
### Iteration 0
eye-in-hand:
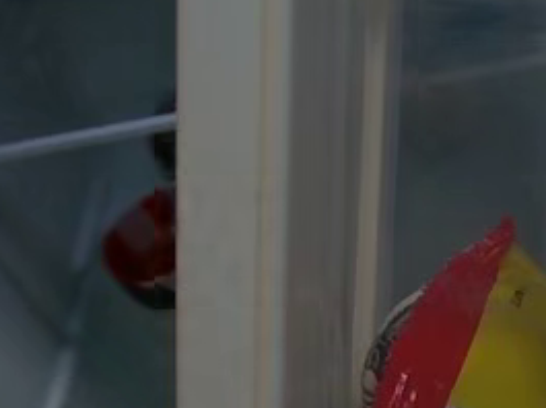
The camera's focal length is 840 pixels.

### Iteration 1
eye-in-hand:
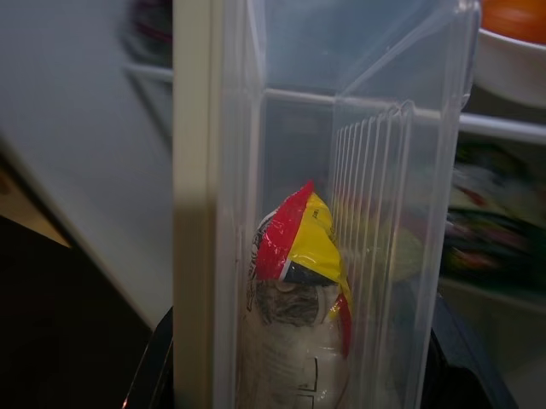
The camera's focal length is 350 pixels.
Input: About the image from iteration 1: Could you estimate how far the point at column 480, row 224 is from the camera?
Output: Somewhere near 35.5 centimeters.
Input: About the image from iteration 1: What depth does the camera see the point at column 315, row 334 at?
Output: The camera is 8.2 centimeters from the point at column 315, row 334.
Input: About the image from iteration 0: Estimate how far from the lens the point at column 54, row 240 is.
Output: It's 80.0 centimeters away.
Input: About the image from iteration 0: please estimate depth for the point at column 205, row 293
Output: Estimated at 6.4 centimeters.
